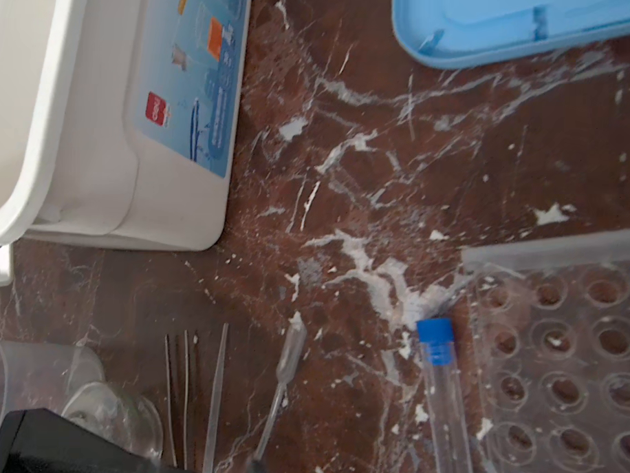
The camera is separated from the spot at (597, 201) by 252mm.
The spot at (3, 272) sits 233mm from the camera.
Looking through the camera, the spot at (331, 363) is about 289mm away.
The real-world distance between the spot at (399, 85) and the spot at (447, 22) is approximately 40mm.
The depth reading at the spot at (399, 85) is 303mm.
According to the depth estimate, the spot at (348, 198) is 304mm from the camera.
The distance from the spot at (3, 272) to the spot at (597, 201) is 303mm.
